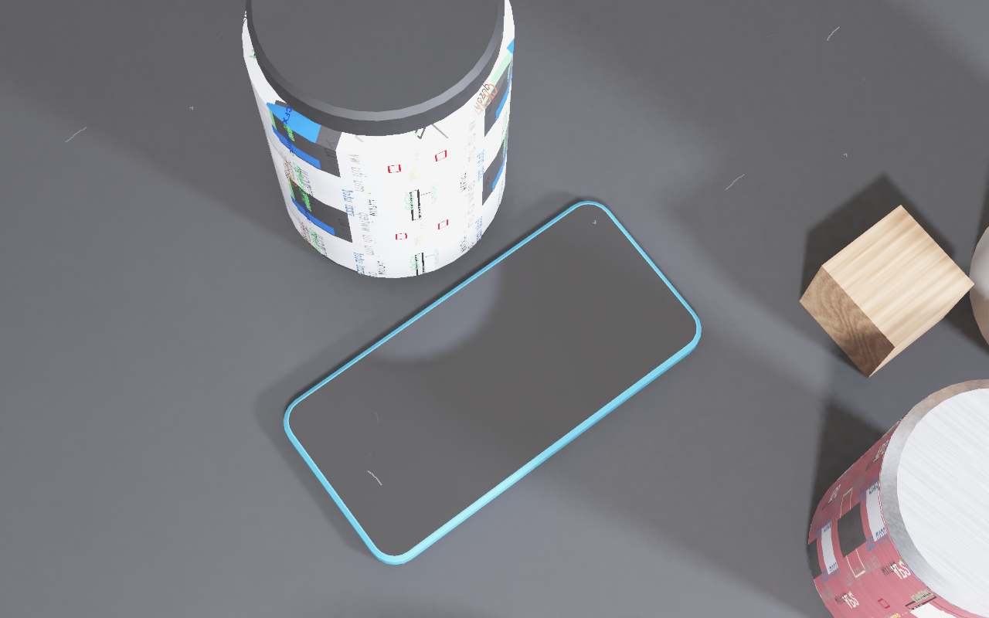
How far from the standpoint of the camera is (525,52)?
24.68 inches

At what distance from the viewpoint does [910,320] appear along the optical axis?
1.806ft

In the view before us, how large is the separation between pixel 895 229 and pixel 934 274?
0.022m

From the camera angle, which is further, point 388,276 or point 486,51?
point 388,276

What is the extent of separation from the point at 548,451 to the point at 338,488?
0.257ft

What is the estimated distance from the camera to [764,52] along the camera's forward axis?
629 mm

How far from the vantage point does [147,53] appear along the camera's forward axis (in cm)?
62.3

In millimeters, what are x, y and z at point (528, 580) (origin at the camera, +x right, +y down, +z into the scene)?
(12, 99, 557)

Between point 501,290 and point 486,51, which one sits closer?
point 486,51

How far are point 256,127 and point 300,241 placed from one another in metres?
0.053

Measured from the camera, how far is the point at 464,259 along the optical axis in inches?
23.49

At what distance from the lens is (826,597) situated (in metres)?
0.546

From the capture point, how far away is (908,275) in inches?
21.89

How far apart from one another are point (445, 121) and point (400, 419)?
0.434 feet

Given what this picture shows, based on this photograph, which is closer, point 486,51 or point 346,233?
point 486,51

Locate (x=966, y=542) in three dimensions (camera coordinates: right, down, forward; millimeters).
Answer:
(140, 69, 453)

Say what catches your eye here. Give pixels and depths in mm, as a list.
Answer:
- phone (491, 381): 572 mm

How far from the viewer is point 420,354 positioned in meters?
0.575
